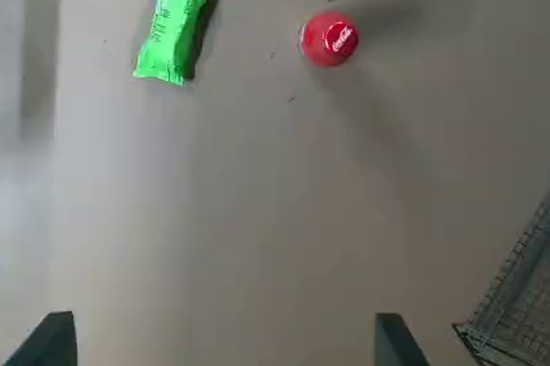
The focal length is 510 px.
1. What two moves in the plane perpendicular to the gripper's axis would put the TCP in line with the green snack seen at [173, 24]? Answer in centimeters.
To center the green snack seen at [173, 24] on the tool axis, the gripper moves 8.1 centimeters left and 13.3 centimeters up.
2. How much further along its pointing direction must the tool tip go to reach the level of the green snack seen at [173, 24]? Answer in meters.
The green snack seen at [173, 24] is 0.397 meters ahead.
